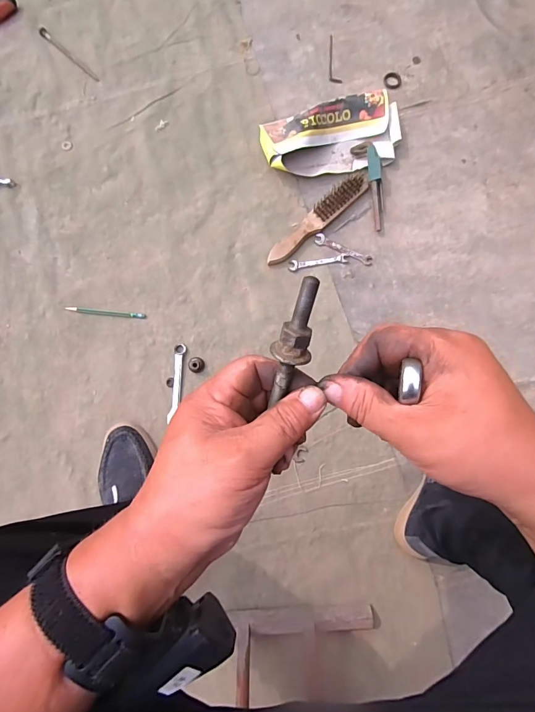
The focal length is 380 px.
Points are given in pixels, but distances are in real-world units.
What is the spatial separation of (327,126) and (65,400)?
73.6 centimetres

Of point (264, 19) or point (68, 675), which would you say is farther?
point (264, 19)

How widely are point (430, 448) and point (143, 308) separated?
0.65m

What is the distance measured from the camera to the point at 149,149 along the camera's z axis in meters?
0.78

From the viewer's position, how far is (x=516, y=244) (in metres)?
0.76

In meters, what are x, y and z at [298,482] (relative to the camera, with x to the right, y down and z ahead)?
(0.056, 0.232, 0.706)

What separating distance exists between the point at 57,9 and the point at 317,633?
130.4 centimetres

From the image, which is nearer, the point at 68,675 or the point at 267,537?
the point at 68,675

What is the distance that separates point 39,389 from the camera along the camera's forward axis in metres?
0.72

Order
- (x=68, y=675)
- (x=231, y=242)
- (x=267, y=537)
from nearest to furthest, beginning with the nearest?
(x=68, y=675) < (x=267, y=537) < (x=231, y=242)

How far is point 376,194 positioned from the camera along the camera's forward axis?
0.76 meters

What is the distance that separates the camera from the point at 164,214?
764 mm

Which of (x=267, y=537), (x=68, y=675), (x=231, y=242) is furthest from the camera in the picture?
(x=231, y=242)

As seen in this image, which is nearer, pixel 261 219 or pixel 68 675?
pixel 68 675

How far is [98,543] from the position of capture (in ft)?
0.67

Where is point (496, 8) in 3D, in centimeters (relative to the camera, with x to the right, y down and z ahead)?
(50.1, -76.0, 83.9)

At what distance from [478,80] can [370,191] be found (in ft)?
1.19

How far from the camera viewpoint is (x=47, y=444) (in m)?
0.71

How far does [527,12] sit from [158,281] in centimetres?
99.7

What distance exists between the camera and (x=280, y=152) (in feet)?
2.39

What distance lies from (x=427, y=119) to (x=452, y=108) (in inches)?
2.48

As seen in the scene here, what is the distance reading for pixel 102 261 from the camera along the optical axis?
0.75 meters

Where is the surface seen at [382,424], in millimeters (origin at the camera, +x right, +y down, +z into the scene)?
(63, 38, 211)
